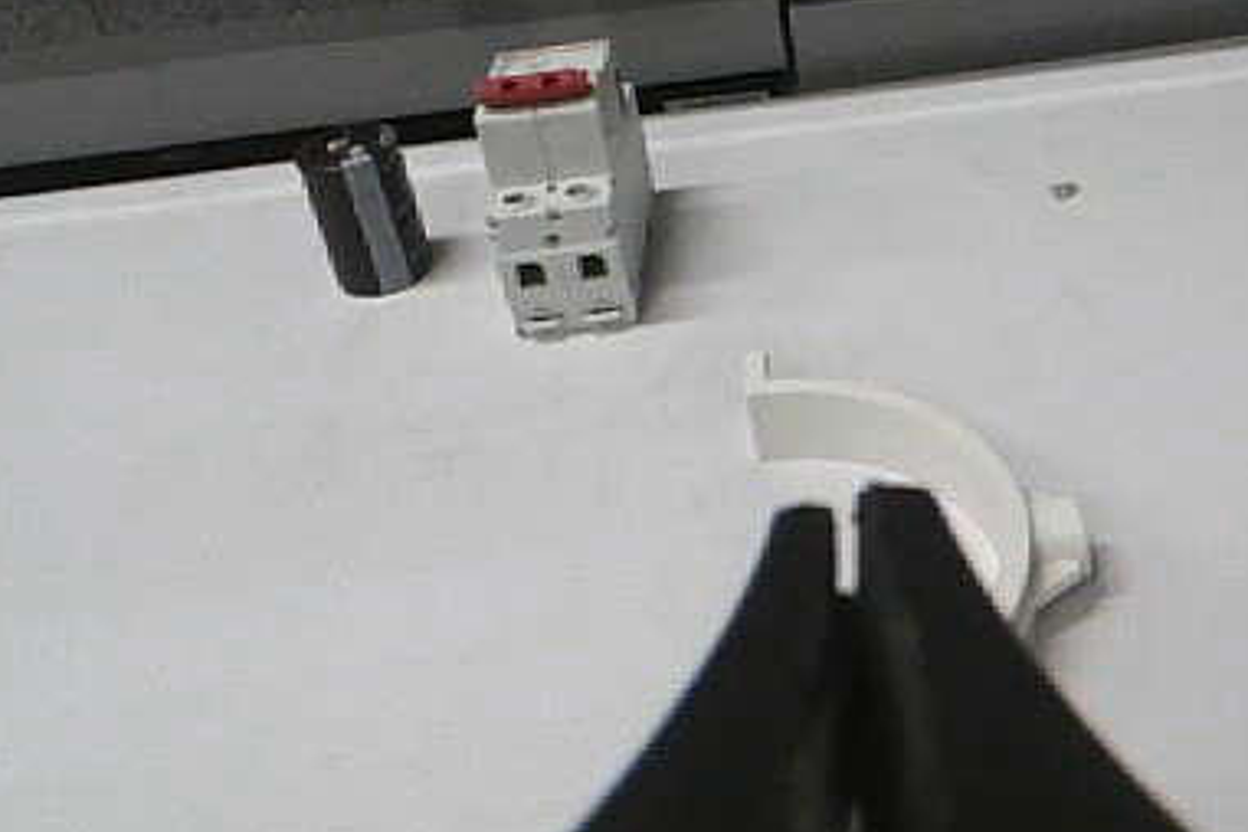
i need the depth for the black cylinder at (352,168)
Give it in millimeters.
Somewhere near 474 mm.
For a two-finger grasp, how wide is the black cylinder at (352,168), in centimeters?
2.7 cm, roughly.
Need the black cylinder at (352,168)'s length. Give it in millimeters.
I'd say 52 mm.
